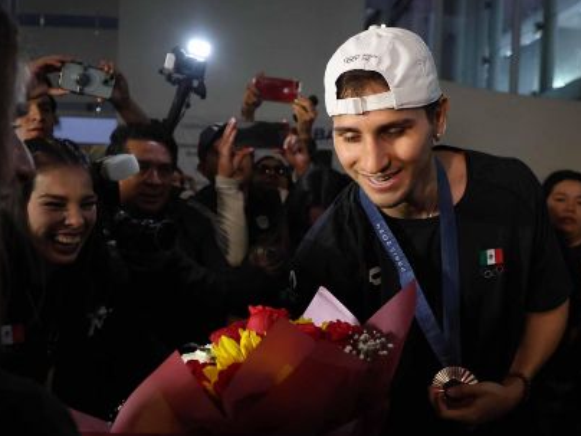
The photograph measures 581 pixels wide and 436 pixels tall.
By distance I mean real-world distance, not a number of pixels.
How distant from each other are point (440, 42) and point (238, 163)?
1.33 metres

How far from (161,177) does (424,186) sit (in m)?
1.34

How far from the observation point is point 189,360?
1.13 metres

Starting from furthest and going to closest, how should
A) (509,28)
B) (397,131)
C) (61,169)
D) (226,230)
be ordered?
(509,28), (226,230), (61,169), (397,131)

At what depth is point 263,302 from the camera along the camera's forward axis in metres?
2.21

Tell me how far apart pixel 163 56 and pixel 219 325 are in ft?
13.4

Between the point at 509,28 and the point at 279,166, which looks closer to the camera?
the point at 279,166

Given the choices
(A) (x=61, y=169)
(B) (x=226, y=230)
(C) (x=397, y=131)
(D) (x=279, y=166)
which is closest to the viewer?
(C) (x=397, y=131)

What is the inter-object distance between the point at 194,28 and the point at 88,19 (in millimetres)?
1494

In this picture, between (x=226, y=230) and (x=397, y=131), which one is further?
(x=226, y=230)

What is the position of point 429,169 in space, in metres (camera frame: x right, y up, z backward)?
(0.33, 0.12, -1.68)

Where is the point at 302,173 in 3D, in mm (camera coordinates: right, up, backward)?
(54, 190, -3036)

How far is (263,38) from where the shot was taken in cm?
604

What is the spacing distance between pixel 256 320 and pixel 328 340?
0.15 m

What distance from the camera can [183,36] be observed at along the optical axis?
20.6 ft

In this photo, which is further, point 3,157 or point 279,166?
point 279,166

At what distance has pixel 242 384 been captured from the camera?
3.05 feet

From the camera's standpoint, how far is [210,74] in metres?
5.76

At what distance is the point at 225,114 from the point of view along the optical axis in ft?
18.4

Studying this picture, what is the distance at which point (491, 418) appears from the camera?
1.51 m

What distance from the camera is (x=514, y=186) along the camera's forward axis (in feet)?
5.63

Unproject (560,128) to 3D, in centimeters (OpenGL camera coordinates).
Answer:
(88, 29, -229)

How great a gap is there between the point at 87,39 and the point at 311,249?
587 cm
